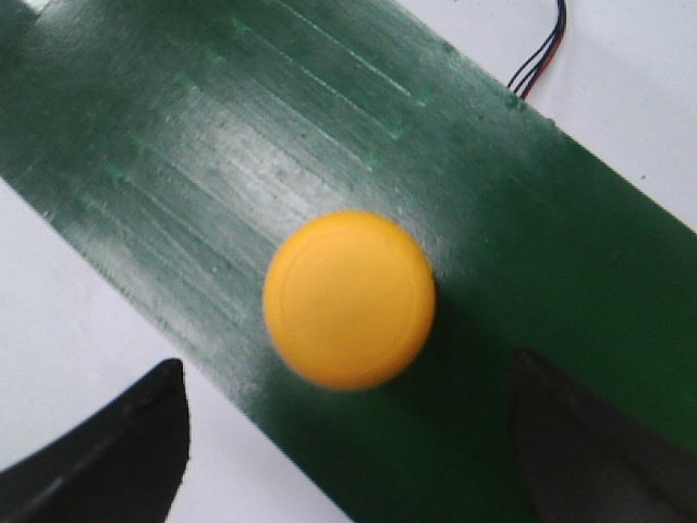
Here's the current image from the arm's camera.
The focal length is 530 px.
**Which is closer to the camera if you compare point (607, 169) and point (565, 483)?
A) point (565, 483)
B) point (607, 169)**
A

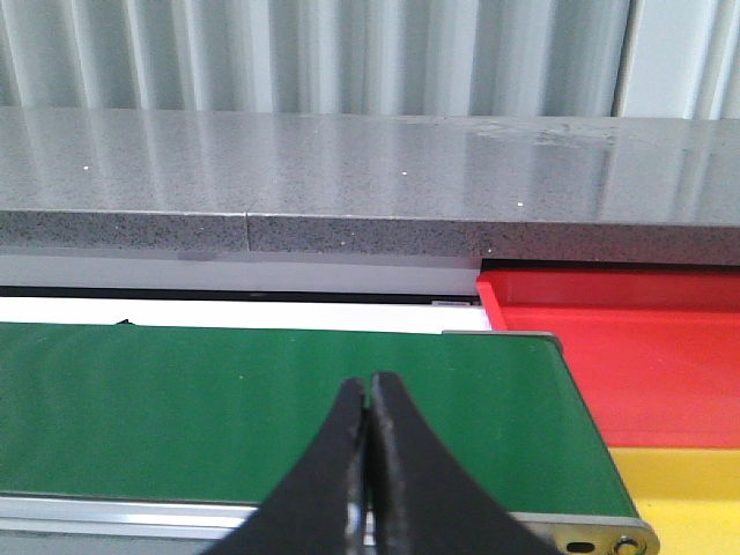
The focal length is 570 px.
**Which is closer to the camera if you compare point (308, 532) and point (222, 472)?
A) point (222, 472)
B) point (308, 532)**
B

